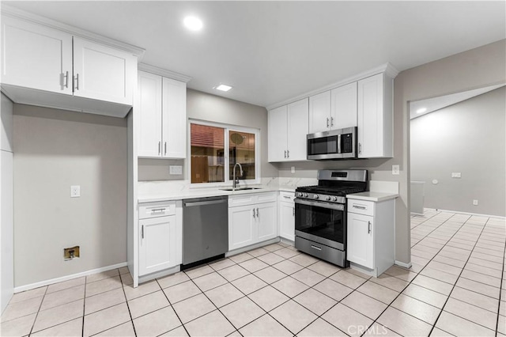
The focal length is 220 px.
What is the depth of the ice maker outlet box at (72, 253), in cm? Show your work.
Endpoints: (63, 253), (80, 253)
Actual size ≈ 18.3 cm
Apparent size = 80 − 63 = 17 px
Depth = focal length × actual size / apparent size = 220 × 18.3 / 17 = 236.8 cm
